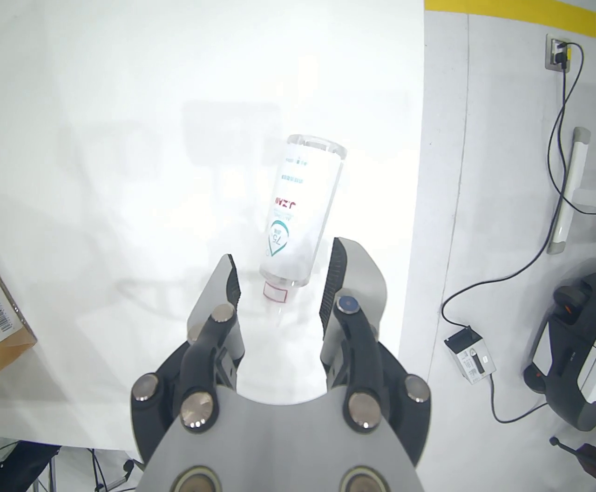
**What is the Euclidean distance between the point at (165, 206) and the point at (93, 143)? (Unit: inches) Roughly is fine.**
3 inches.

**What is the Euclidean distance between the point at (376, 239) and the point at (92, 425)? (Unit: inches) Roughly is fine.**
14 inches.

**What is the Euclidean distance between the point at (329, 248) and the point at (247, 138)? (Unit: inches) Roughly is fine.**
4 inches.

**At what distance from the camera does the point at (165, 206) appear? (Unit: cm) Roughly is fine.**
17 centimeters.

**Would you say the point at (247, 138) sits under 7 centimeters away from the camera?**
Nope.

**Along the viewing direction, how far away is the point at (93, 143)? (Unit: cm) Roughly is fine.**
16 centimeters.

